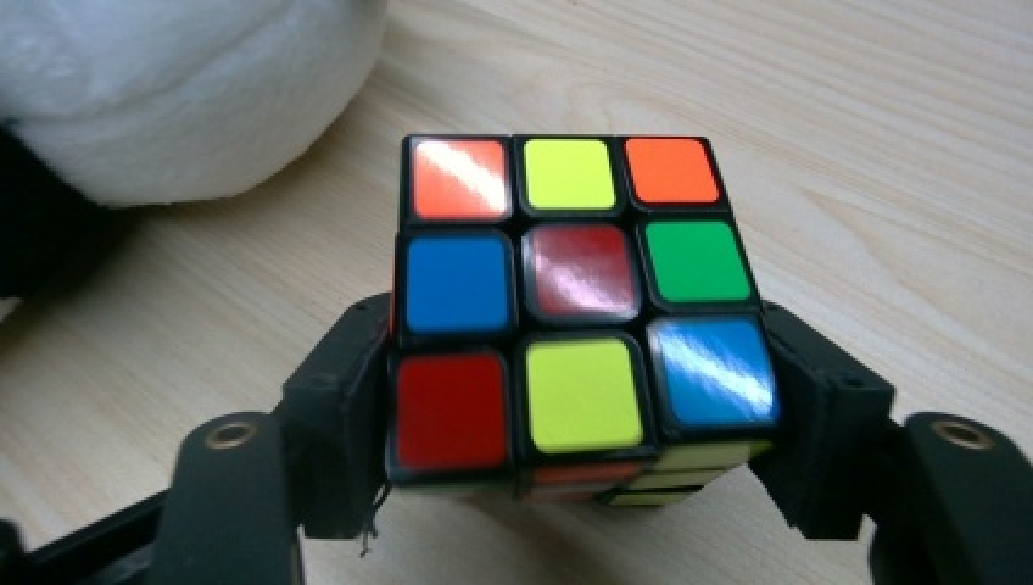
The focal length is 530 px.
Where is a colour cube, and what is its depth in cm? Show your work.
Location: (583, 376)
Opposite edges: (394, 318), (762, 321)
Size in pixels = √((762 − 394)² + (321 − 318)²) = 368 px
True size ≈ 5.3 cm
Depth = focal length × true size ÷ size in pixels = 530 × 5.3 ÷ 368 = 7.6 cm
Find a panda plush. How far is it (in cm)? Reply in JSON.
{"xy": [169, 96], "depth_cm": 9.9}
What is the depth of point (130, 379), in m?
0.132
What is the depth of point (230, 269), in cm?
14.7
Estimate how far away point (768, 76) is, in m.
0.187
